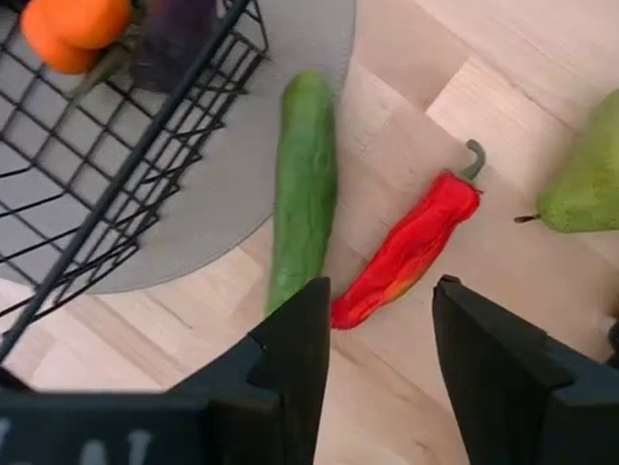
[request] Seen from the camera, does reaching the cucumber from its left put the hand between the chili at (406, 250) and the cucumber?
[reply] No
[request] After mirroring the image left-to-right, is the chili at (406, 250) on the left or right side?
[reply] Left
